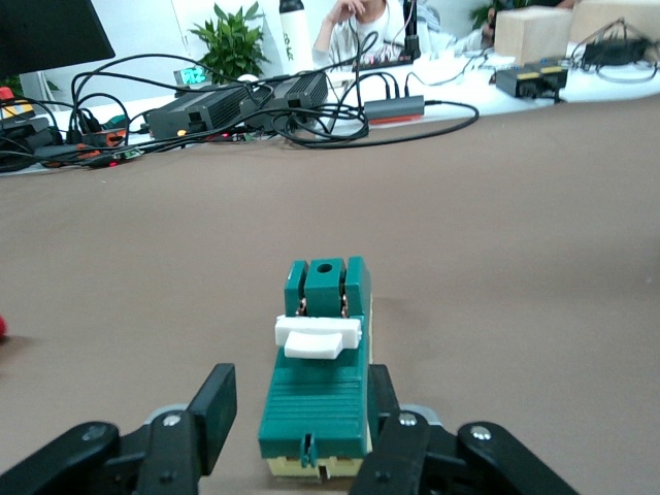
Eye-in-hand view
Q1. If you measured straight from the spot at (500, 240) to the load switch located at (319, 397) with a ruler, what would you get? (in cm)
A1. 20.0

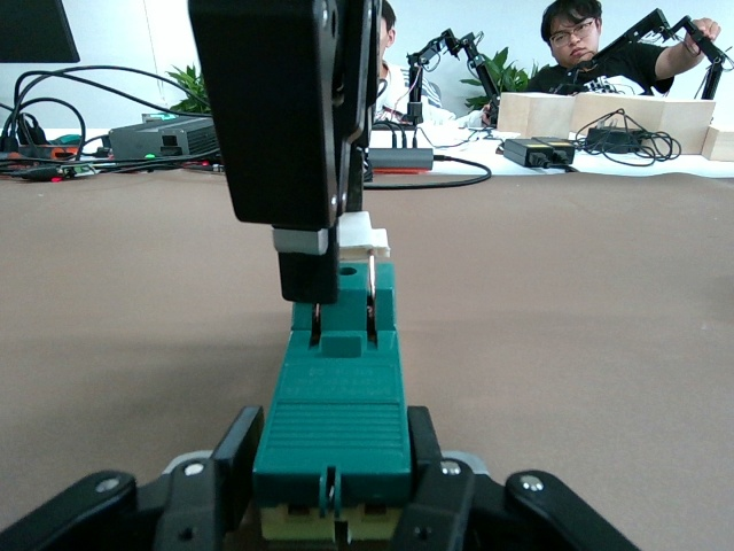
Q2. If you measured straight from the spot at (686, 144) to the load switch located at (333, 419) with a ruler, what would you get? (in cm)
A2. 92.3

